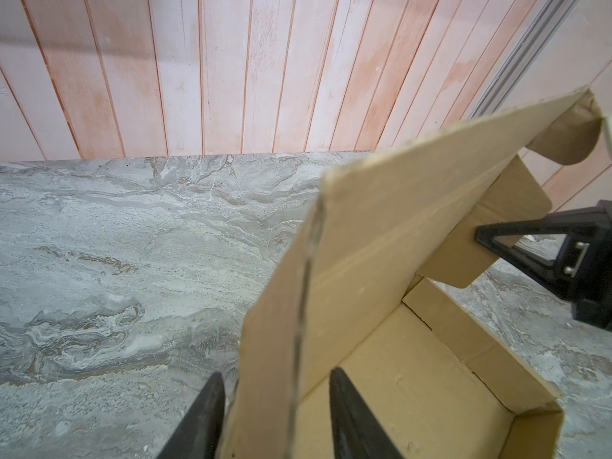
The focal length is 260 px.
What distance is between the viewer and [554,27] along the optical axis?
24.09 inches

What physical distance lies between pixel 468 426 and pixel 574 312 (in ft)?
0.49

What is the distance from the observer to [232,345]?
27.0 centimetres

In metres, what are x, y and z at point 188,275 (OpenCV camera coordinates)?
(-0.149, 0.055, 0.309)

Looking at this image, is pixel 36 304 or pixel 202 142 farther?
pixel 202 142

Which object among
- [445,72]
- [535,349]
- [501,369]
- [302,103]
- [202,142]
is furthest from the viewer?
[445,72]

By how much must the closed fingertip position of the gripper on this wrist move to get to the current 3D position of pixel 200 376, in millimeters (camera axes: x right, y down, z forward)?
(-93, 83, 149)

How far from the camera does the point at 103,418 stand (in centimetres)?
19.9

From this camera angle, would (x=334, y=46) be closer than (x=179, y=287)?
No

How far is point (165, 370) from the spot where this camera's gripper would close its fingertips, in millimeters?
207

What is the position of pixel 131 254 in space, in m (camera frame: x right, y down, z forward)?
(-0.225, 0.030, 0.307)

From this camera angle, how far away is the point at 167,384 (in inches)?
9.00

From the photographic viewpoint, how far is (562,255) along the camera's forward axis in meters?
0.24

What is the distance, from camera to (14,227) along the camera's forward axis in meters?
0.28

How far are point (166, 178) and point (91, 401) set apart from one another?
12.24 inches

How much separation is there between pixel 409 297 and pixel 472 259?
0.285 feet

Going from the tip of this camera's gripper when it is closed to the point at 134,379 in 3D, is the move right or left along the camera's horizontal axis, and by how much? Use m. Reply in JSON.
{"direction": "left", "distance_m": 0.151}

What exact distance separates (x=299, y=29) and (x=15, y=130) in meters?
0.46

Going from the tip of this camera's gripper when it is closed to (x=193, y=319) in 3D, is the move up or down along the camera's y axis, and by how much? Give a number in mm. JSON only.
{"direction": "down", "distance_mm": 42}

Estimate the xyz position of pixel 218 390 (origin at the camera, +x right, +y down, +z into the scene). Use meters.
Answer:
(-0.029, 0.050, 0.081)

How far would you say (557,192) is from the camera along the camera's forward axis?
64.8 cm

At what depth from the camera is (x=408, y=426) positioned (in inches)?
10.44

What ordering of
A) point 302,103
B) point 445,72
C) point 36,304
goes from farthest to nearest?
point 445,72
point 302,103
point 36,304

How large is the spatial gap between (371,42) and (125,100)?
0.44 meters

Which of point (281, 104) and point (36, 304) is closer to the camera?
point (36, 304)

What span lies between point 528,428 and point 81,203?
0.59 meters

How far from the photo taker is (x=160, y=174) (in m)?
0.42
